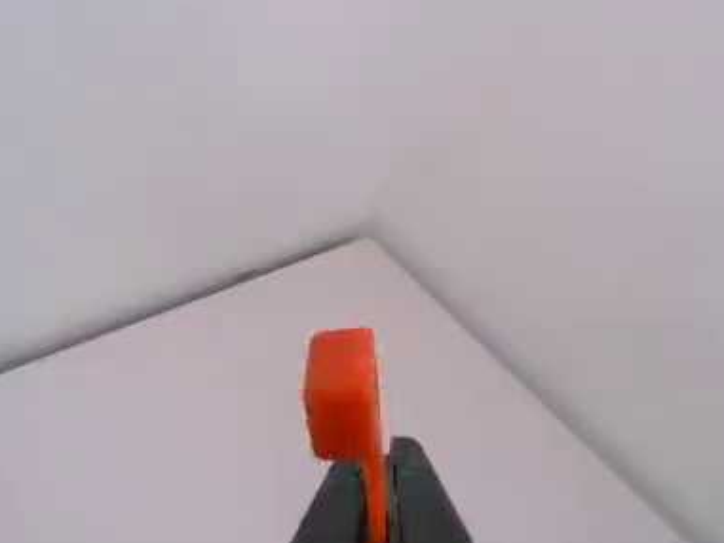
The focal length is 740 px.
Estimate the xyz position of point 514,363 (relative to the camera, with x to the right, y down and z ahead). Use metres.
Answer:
(0.194, 0.116, 0.958)

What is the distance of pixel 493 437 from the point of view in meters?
0.84

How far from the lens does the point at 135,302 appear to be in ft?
2.28

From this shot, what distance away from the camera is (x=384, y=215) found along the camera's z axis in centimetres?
100.4

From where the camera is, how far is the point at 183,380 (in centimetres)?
67.2

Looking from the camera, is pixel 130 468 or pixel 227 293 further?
pixel 227 293

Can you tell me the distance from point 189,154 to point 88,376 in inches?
8.01

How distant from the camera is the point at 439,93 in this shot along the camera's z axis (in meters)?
0.87

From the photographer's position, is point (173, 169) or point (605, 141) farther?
point (605, 141)

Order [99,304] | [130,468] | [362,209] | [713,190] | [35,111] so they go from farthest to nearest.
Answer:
[362,209], [713,190], [99,304], [130,468], [35,111]

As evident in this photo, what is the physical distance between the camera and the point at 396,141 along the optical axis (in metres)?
0.88

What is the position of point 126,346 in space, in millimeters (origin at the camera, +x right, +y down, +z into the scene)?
(-210, 66, 670)

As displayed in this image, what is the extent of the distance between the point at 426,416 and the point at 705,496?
1.142 feet

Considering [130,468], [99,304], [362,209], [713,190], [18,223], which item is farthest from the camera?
[362,209]

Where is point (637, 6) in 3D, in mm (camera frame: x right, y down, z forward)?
(293, -282, 761)

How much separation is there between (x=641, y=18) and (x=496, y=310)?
1.284ft

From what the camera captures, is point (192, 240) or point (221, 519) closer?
point (221, 519)

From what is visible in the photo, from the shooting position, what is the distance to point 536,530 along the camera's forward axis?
0.77 m

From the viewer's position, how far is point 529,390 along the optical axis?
3.129ft

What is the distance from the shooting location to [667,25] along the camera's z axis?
750 mm

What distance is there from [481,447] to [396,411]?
109mm

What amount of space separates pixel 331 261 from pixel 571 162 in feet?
1.03

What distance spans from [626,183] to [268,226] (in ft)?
1.31
